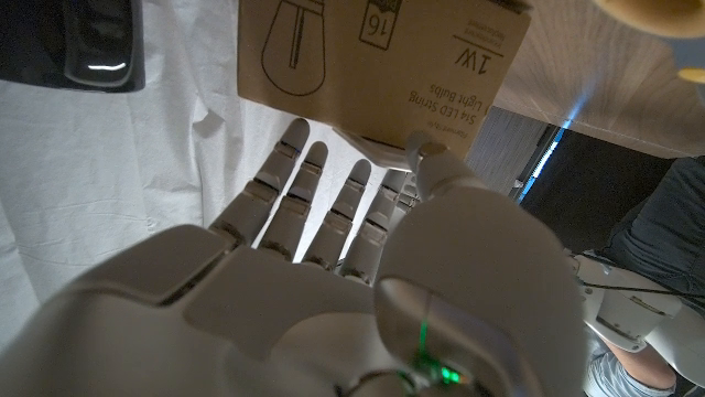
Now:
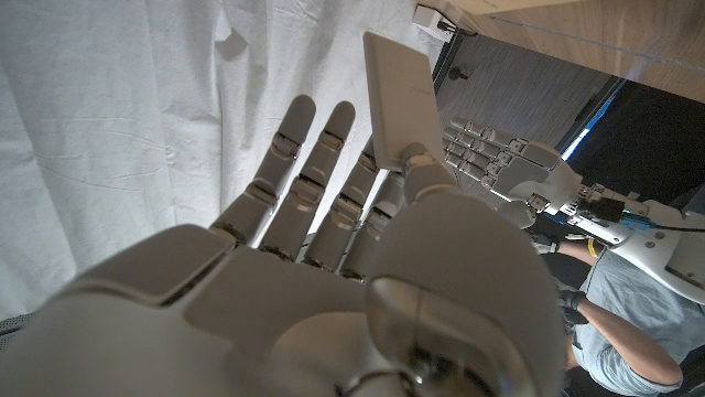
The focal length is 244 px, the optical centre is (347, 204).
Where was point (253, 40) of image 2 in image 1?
[229, 117]
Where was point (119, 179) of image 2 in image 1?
[101, 255]
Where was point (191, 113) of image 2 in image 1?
[171, 185]
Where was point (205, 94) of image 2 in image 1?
[185, 167]
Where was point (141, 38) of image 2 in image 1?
[123, 129]
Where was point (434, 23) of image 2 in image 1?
hidden
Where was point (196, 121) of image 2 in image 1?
[177, 192]
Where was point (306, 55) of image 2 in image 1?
[280, 121]
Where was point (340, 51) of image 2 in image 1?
hidden
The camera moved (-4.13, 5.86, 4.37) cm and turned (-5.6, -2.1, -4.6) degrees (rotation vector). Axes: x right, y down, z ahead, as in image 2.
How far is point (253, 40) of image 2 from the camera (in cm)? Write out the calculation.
In image 1: (229, 117)
Lens distortion: small, but non-square pixels can throw off triangulation
Depth ≈ 54.7 cm
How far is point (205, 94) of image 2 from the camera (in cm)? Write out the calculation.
In image 1: (185, 167)
Lens distortion: small, but non-square pixels can throw off triangulation
Depth ≈ 54.8 cm
